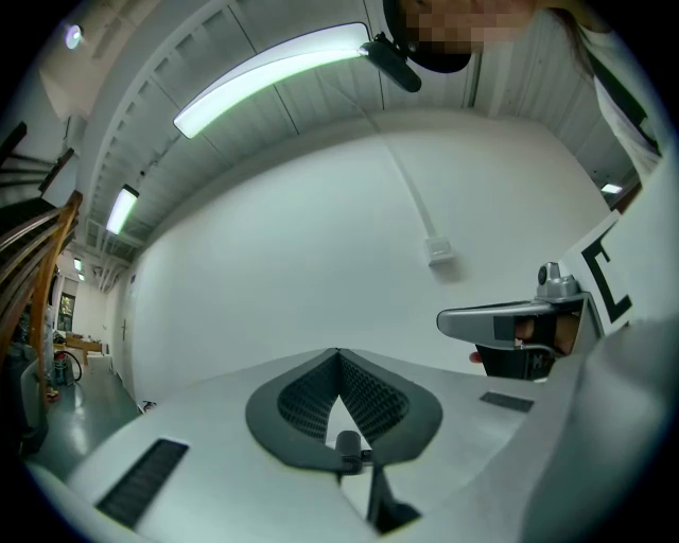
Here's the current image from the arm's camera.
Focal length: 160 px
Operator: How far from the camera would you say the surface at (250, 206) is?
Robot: 88.3 centimetres
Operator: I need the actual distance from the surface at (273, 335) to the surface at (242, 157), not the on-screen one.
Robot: 155.1 centimetres
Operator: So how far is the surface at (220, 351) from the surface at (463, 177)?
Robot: 143.2 centimetres
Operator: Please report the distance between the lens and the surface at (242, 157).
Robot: 115.3 centimetres
